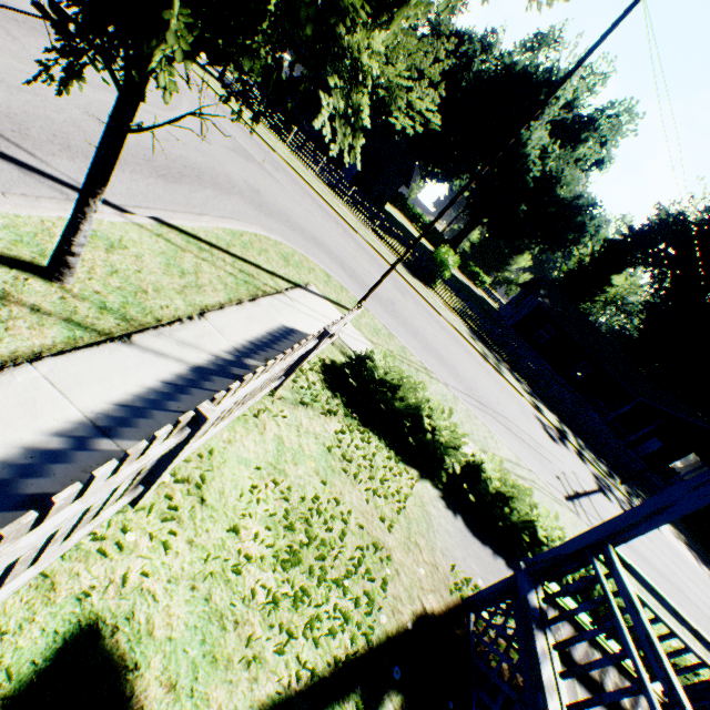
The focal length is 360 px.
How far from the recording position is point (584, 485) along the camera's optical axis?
14.6 m

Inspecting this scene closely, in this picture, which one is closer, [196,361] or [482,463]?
[196,361]

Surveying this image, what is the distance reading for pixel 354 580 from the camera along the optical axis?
393 centimetres

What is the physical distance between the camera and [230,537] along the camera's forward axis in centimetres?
335

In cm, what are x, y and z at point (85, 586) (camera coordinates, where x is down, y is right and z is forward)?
(159, -185, 245)

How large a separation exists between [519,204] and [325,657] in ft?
125

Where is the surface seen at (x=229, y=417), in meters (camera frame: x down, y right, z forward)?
(0.69, -1.39, 3.93)

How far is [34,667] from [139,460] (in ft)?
4.29

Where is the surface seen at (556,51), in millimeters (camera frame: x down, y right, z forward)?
(-26829, 17804, 31391)

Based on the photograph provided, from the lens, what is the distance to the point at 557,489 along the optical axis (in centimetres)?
1169

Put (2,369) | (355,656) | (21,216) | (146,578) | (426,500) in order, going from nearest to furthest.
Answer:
(146,578) → (2,369) → (355,656) → (21,216) → (426,500)

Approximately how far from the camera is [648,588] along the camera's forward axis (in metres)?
4.13

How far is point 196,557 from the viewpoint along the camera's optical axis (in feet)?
9.97

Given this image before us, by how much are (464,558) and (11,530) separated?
228 inches

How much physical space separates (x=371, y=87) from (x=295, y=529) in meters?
4.65

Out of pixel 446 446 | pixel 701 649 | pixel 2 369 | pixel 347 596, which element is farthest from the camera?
pixel 701 649

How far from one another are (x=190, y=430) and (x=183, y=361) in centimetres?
208

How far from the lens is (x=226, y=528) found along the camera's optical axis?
11.1ft

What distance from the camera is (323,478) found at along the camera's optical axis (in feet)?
15.5

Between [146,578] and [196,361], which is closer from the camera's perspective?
[146,578]

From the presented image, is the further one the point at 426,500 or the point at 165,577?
the point at 426,500

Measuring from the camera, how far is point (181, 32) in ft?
6.73

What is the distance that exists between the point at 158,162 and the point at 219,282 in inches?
165
